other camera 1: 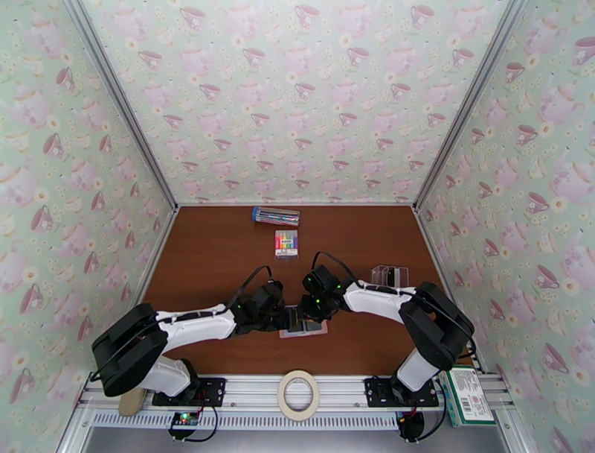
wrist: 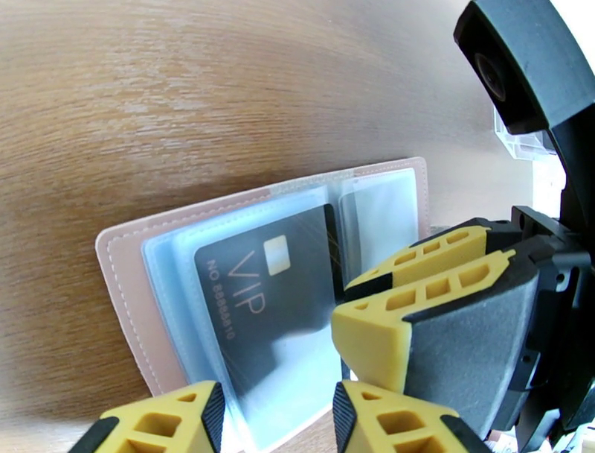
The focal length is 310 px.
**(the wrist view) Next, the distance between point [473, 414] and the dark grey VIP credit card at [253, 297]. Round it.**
Between point [473, 414] and the dark grey VIP credit card at [253, 297], the distance is 8 cm.

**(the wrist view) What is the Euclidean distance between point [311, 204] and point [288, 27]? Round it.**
Measured point to point, point [311, 204] and point [288, 27] are 7 cm apart.

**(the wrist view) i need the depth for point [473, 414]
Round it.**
The distance between the lens and point [473, 414] is 7 cm.

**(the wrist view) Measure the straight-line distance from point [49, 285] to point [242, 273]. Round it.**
The distance separating point [49, 285] and point [242, 273] is roughly 6 cm.

